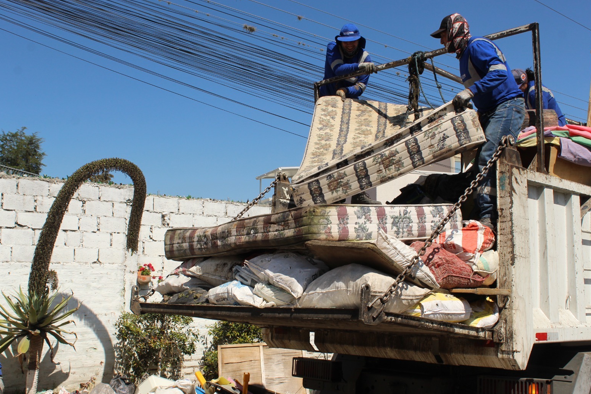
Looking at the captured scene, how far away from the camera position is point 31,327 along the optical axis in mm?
5878

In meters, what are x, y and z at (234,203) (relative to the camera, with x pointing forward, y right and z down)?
(8.09, -0.95, 0.10)

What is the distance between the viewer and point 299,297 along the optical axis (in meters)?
2.72

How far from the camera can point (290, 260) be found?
9.48 ft

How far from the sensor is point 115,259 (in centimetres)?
707

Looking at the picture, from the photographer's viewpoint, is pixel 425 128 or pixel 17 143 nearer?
pixel 425 128

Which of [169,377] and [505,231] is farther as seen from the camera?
[169,377]

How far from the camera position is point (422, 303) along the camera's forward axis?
250 centimetres

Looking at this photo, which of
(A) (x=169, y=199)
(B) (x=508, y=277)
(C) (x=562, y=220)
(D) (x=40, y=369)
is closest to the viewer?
(B) (x=508, y=277)

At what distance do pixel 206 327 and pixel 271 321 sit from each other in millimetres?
4801

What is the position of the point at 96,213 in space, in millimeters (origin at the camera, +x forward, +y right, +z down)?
(7013, -2687, 230)

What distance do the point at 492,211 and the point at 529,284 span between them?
457 mm

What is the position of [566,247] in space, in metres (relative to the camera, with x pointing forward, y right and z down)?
(3.33, 1.74, 0.33)

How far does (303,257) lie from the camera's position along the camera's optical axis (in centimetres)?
293

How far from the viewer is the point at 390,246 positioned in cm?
242

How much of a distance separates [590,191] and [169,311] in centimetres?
296

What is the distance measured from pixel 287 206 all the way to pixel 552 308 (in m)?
1.83

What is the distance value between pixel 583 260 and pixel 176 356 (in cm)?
523

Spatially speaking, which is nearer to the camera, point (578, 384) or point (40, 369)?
point (578, 384)

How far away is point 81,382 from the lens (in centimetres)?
657

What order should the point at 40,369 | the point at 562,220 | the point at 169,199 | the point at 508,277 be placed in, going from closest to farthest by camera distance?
the point at 508,277 → the point at 562,220 → the point at 40,369 → the point at 169,199

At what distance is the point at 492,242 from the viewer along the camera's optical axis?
2.81 m

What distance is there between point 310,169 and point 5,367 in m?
4.94
